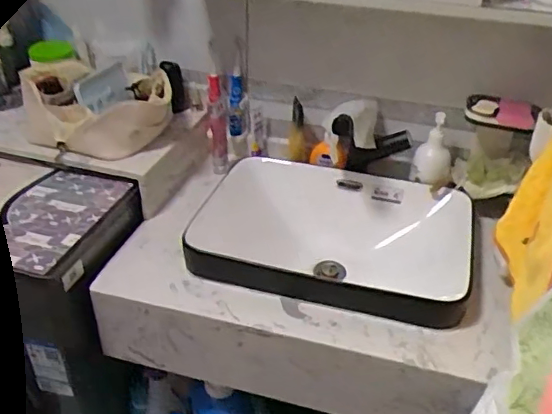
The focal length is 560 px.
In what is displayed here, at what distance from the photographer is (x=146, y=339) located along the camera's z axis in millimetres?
826

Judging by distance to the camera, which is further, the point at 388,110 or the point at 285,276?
the point at 388,110

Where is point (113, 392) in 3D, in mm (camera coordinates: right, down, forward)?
(-277, 316, 958)

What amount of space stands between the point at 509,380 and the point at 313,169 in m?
0.506

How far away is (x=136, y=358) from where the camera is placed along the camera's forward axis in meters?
0.848

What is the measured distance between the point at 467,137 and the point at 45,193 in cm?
70.8

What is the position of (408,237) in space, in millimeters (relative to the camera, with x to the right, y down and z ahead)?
(229, 53, 972)

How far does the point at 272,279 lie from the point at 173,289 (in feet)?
0.479

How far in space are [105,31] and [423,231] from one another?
0.630m

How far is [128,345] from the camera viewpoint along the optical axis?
0.838 meters

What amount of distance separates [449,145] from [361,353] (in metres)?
0.433

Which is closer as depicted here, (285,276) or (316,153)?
(285,276)

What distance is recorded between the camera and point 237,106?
3.244 feet

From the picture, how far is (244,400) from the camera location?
923 mm

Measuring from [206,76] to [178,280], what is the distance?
358mm

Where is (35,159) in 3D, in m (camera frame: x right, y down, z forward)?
(-0.369, -0.073, 0.861)

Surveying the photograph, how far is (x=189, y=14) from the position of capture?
86.4 centimetres

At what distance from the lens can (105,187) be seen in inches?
33.65

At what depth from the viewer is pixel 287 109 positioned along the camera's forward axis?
99.2cm

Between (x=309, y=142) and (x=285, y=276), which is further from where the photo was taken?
(x=309, y=142)

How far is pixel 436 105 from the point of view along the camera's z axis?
0.966 m
